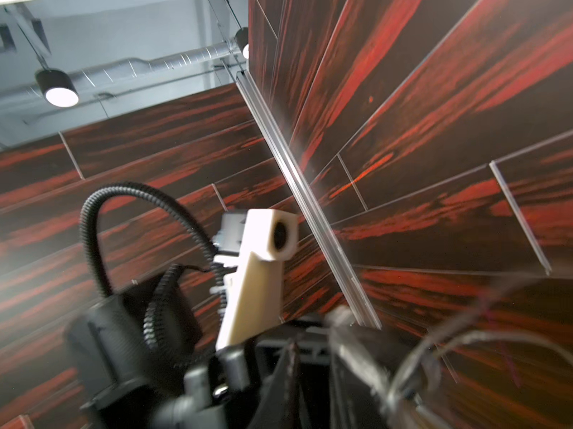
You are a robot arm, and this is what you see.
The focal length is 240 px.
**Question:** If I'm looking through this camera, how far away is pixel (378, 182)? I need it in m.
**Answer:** Around 0.37 m.

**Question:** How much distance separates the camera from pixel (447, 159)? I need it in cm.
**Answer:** Around 25 cm.

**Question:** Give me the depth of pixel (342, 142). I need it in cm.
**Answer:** Around 42 cm.

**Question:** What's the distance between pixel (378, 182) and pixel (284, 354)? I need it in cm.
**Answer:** Around 34 cm.

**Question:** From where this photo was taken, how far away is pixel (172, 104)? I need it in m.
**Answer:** Around 0.65 m.

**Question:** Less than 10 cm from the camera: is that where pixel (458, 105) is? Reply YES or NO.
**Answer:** NO.

